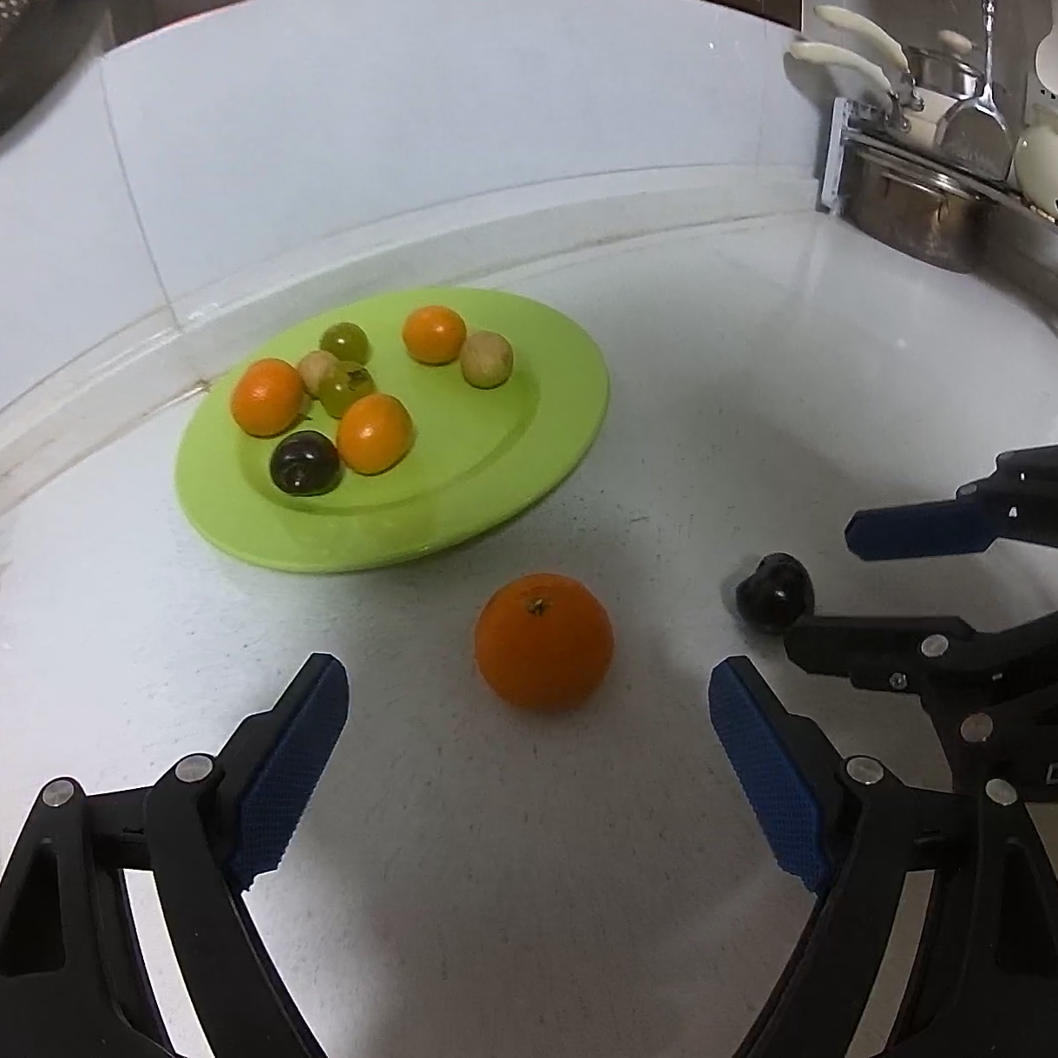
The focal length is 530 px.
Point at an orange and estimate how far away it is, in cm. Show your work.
Pixel: (543, 642)
Edges: (494, 594), (593, 693)
Apparent span = sqrt((593 - 494)^2 + (693 - 594)^2) = 140 px
True span ≈ 4.0 cm
Depth = focal length * true span / apparent span = 530 * 4.0 / 140 = 15.1 cm
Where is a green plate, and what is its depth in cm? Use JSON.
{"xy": [535, 486], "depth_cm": 19.6}
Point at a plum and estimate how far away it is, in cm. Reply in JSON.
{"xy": [775, 592], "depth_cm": 15.5}
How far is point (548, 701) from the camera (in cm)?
14.1
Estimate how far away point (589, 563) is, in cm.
19.3
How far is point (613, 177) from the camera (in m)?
0.386
